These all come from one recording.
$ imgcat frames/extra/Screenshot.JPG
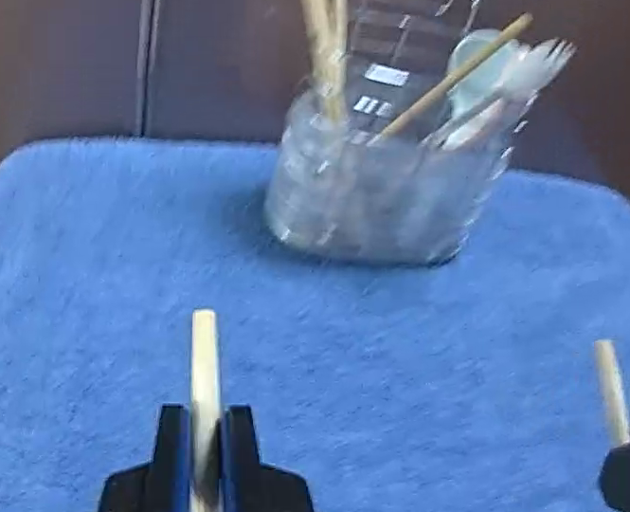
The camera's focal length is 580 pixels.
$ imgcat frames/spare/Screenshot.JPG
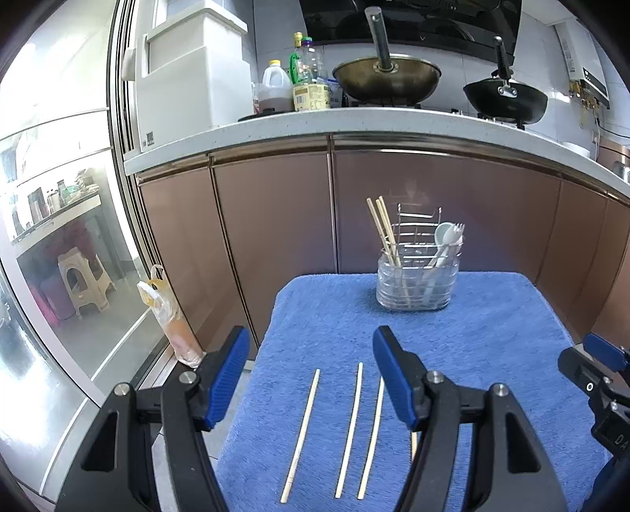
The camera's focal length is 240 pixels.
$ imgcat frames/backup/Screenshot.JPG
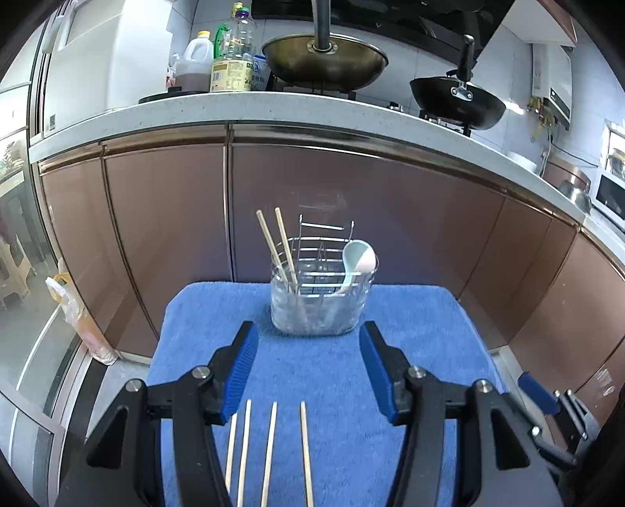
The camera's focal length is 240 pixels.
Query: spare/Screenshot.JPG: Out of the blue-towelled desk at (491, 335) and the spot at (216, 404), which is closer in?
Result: spot at (216, 404)
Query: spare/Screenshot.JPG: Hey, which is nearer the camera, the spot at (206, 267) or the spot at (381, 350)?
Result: spot at (381, 350)
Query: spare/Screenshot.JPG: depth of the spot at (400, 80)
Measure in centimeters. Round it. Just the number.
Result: 45
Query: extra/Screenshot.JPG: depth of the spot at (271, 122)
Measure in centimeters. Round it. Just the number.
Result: 44
